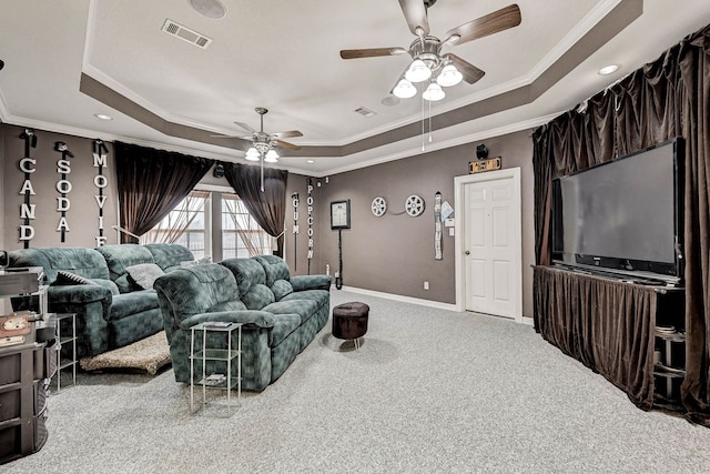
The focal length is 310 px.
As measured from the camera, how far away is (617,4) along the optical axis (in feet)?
7.33

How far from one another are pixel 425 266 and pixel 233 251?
3666 millimetres

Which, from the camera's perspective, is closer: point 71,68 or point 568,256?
point 71,68

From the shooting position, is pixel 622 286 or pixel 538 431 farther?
pixel 622 286

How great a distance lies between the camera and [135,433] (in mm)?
1988

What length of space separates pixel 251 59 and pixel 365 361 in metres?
3.18

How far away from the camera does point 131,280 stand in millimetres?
3924

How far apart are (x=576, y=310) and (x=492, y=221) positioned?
185cm

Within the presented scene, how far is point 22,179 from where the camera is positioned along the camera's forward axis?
3896 millimetres

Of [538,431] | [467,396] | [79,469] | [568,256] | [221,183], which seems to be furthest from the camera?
[221,183]

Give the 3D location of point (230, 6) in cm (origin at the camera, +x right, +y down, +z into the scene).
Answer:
(-94, -173, 234)

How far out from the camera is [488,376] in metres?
2.75

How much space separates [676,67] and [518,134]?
2.00 m

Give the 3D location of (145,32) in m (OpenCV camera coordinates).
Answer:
(-1.77, -1.72, 2.63)

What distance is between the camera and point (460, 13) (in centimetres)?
252

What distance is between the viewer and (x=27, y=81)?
295cm

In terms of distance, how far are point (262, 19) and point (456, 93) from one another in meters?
2.49

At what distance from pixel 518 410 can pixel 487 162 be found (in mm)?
3412

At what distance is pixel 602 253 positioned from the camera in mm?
2914

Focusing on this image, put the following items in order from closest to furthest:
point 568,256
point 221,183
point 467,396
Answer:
point 467,396 → point 568,256 → point 221,183

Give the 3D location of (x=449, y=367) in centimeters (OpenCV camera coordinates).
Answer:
(89, 123, 294)

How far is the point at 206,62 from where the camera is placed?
122 inches

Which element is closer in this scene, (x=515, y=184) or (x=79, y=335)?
(x=79, y=335)
